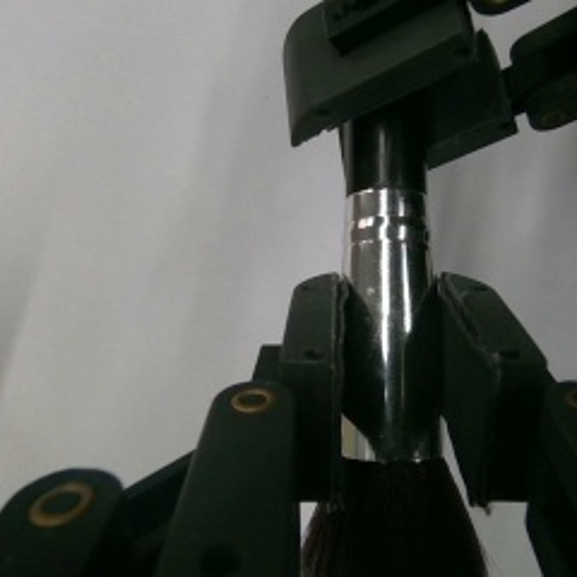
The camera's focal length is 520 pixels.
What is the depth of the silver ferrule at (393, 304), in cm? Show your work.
Physical size: about 4.4 cm
Opposite edges: (393, 188), (393, 460)
Size in pixels = 460 - 188 = 272 px
Distance from the camera = focal length * physical size / size in pixels = 520 * 4.4 / 272 = 8.4 cm
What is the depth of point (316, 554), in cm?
7.7
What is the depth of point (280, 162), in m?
0.211
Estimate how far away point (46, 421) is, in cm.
20.7
